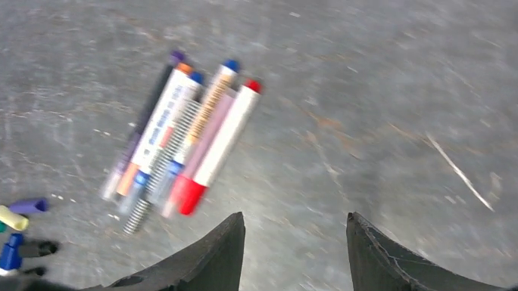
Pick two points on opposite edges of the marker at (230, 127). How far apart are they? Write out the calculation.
True span: about 12.4 cm
Endpoints: (181, 213), (257, 82)
Apparent span = sqrt((257 - 181)^2 + (213 - 82)^2) = 151 px
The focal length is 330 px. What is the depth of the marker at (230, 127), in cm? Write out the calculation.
Distance from the camera = focal length * true span / apparent span = 330 * 12.4 / 151 = 27.1 cm
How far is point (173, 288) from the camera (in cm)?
6.7
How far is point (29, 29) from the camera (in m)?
0.295
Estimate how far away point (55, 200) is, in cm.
30.1
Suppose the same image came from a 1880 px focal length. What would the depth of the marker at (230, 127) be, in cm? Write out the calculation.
Distance from the camera = focal length * true span / apparent span = 1880 * 12.4 / 151 = 154.4 cm
